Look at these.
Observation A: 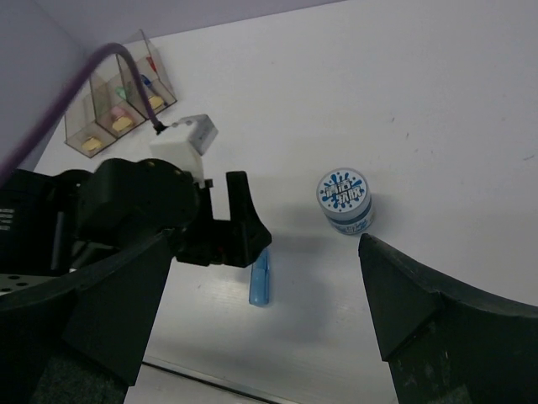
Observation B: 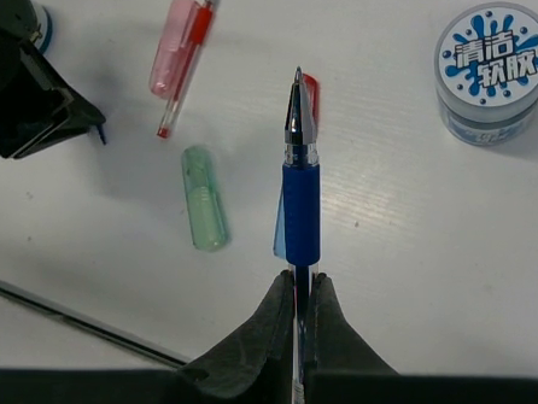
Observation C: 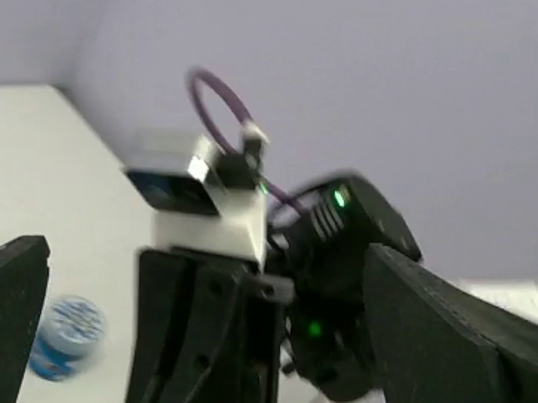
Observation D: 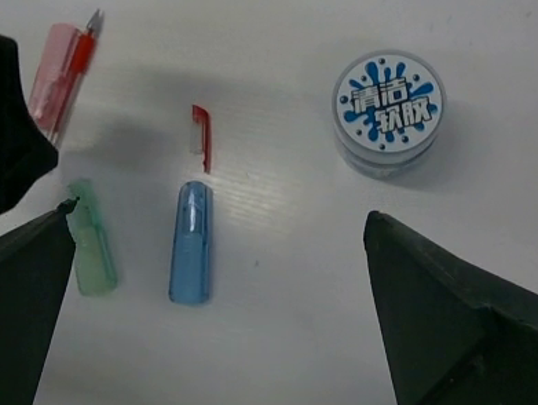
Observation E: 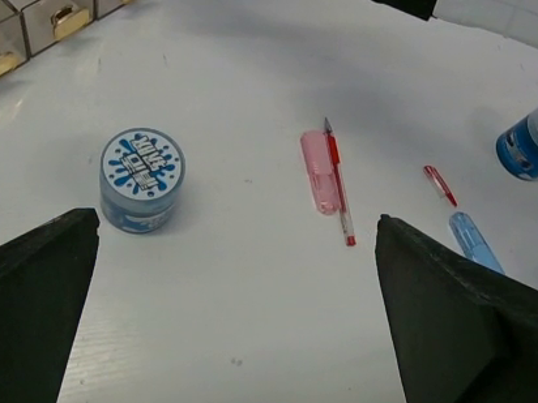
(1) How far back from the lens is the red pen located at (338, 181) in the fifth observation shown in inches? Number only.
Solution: 19.9
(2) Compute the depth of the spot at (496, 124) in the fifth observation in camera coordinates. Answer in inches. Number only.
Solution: 23.7
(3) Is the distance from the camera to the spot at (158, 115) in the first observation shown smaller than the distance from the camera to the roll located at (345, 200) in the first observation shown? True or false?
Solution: False.
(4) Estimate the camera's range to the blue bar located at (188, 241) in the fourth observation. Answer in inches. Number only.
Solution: 14.6
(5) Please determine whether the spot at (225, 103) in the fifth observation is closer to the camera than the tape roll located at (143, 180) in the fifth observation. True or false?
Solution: False.
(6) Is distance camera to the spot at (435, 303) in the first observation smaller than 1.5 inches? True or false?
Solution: False.
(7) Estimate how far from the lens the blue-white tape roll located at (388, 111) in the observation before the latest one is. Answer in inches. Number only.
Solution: 12.0
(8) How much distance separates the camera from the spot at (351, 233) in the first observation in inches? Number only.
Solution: 17.2
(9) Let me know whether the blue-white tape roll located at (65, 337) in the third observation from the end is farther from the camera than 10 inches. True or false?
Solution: True.
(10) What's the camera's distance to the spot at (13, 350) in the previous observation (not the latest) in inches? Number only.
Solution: 4.4
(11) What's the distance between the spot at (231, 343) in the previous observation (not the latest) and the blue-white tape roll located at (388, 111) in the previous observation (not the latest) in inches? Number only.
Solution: 7.3
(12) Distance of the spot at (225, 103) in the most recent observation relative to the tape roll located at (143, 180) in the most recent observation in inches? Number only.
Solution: 6.3
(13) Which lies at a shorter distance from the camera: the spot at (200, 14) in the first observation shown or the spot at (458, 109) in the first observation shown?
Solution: spot at (458, 109) in the first observation shown
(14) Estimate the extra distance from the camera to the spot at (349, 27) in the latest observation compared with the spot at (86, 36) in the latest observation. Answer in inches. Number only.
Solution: 4.1
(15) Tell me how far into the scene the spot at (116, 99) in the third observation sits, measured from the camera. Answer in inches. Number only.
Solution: 39.9
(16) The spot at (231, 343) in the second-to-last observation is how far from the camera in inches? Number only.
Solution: 14.6
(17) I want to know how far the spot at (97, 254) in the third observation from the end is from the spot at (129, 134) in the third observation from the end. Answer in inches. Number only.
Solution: 11.6
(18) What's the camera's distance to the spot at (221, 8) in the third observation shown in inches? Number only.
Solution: 34.8
